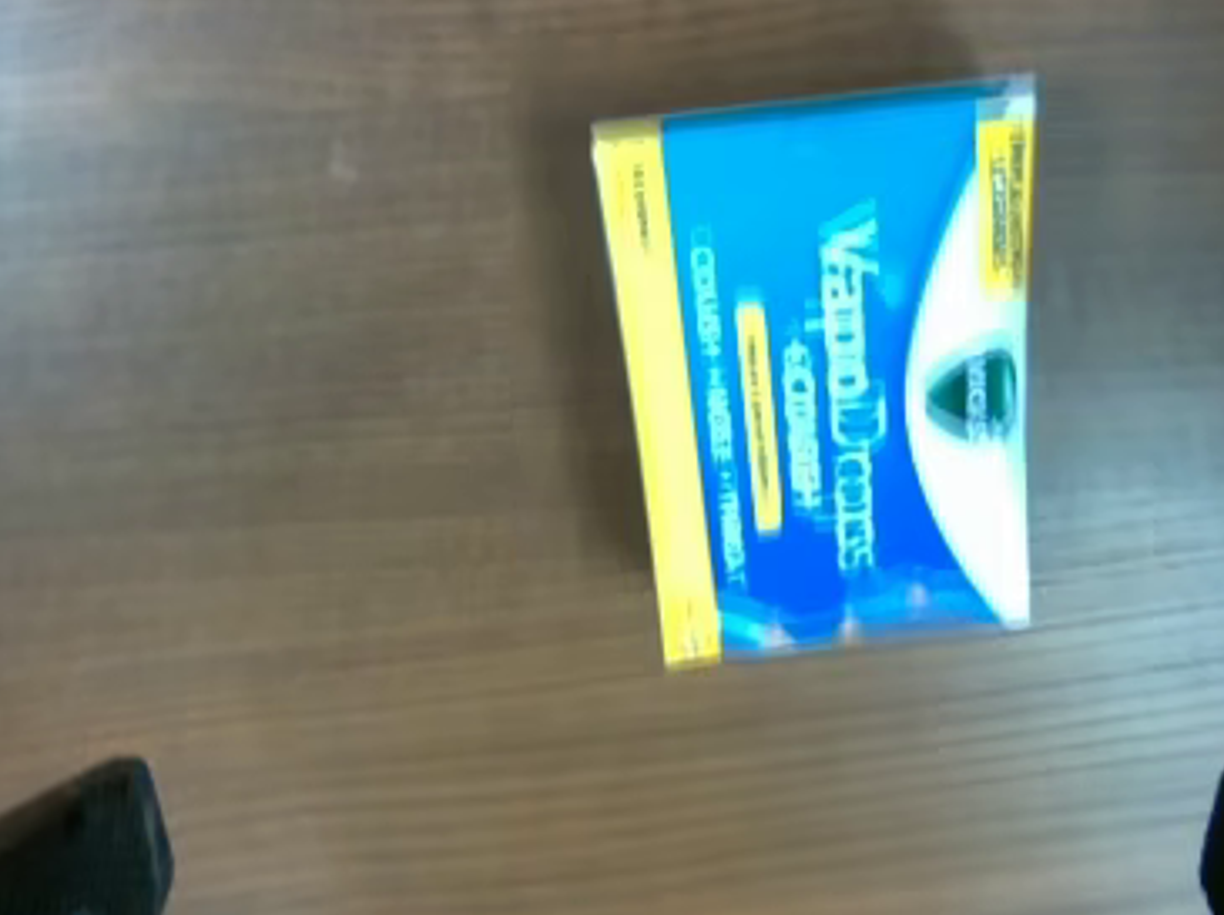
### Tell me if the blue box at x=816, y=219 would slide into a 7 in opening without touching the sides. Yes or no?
yes

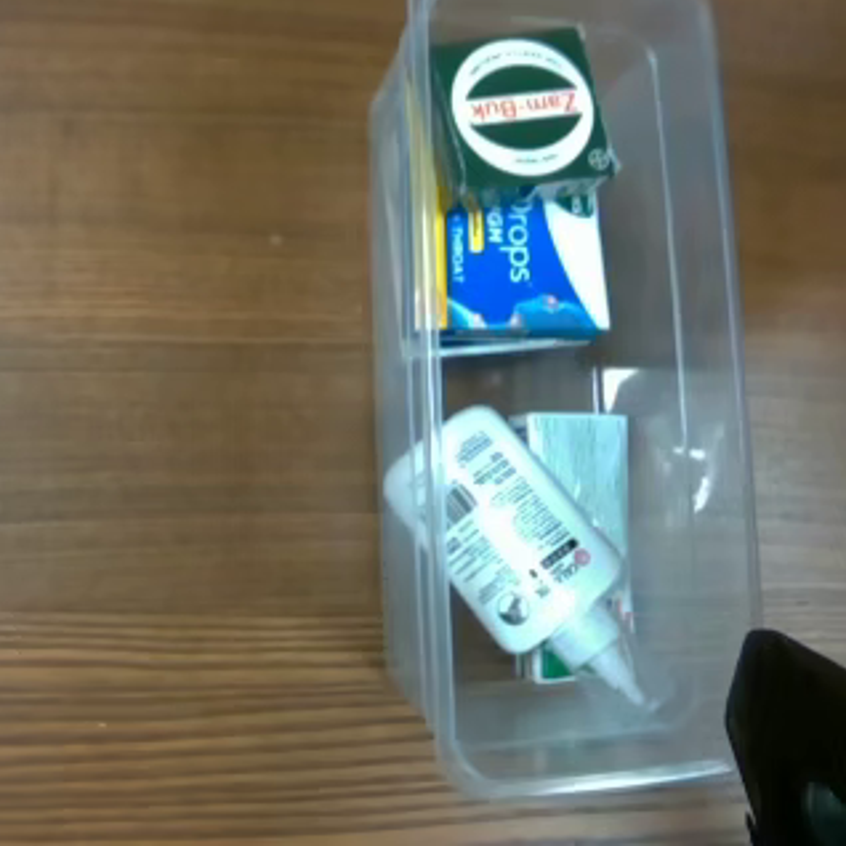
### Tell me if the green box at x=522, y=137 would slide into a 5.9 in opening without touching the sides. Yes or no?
yes

